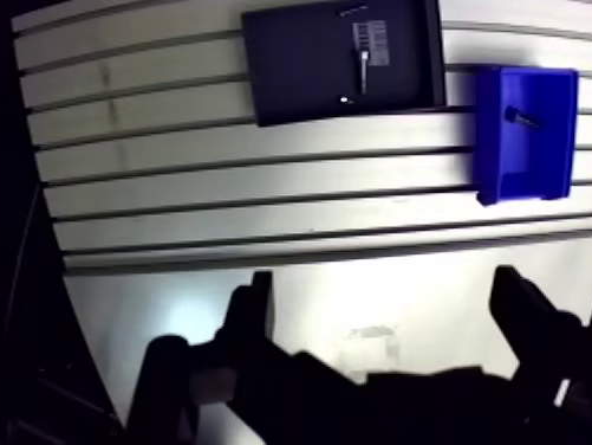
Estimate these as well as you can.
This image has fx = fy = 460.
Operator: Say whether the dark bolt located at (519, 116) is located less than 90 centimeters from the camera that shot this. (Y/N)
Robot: Y
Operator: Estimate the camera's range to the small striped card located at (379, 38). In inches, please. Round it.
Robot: around 18 inches
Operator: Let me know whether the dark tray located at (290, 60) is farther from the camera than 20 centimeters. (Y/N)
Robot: Y
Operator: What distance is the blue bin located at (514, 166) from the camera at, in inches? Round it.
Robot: around 21 inches
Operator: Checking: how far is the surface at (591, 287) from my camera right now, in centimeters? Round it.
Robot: around 59 centimeters
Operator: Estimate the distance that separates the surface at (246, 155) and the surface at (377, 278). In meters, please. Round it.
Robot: around 0.23 meters
